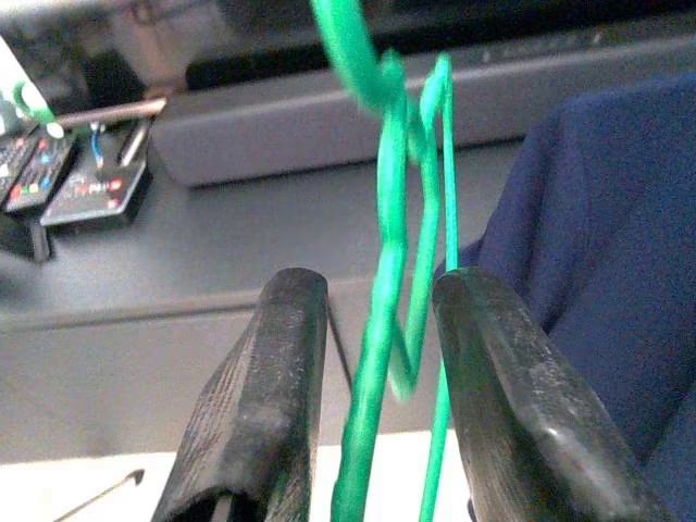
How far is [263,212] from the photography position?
0.422 metres

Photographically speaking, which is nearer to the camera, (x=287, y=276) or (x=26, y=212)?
(x=287, y=276)

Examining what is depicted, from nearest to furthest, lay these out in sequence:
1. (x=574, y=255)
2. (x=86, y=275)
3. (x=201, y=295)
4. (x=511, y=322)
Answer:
(x=511, y=322), (x=574, y=255), (x=201, y=295), (x=86, y=275)

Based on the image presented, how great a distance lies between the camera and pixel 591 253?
0.237 metres

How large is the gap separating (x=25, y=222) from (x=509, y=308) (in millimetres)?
551

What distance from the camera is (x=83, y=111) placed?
528mm

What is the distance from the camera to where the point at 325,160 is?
0.449 metres

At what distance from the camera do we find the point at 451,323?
0.085m

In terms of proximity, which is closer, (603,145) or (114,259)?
(603,145)

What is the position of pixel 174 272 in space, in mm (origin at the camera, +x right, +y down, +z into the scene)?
(-156, 10, 384)

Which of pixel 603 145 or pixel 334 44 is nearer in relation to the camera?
pixel 334 44

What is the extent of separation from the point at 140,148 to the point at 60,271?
0.181 meters

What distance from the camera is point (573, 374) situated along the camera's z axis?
6.2 cm

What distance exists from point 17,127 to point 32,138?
6.7 centimetres

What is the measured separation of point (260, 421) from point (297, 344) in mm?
14

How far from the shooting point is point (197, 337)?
15.40 inches

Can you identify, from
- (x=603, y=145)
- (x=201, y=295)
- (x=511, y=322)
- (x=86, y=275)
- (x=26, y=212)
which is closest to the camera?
(x=511, y=322)

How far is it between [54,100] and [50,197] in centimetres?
11.9

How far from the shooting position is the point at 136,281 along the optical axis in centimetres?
38.4

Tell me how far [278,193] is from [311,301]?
37.5cm

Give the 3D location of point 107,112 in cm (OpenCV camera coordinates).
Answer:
(-29.7, -18.0, 52.8)

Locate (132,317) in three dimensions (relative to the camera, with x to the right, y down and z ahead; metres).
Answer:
(-0.186, 0.047, 0.369)

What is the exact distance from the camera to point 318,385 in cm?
6.7
